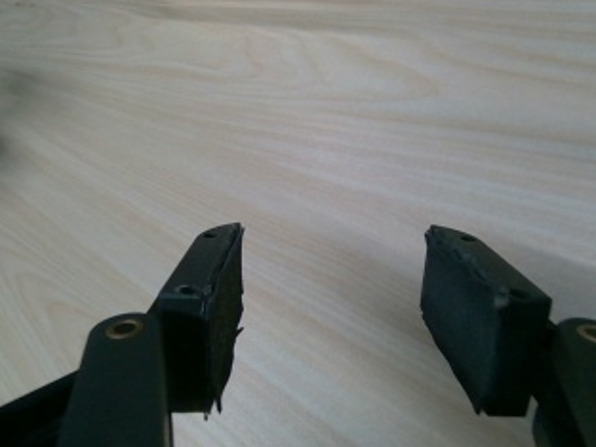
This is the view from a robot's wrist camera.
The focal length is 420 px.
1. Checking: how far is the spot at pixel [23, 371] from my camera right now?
Approx. 8.3 in
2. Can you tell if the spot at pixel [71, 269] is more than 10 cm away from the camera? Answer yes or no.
Yes
